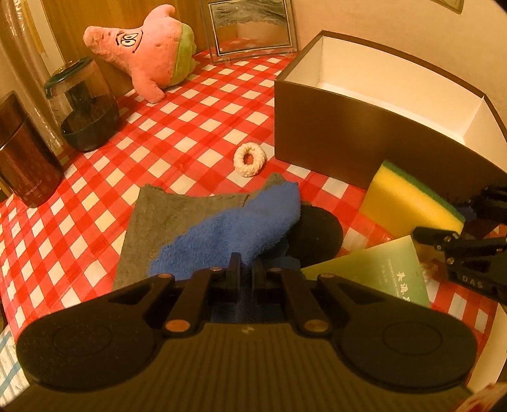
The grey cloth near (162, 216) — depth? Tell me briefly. 23.8cm or so.
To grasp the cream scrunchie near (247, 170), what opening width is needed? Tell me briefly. roughly 4.1cm
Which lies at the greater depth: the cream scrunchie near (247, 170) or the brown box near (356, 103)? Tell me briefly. Looks like the cream scrunchie.
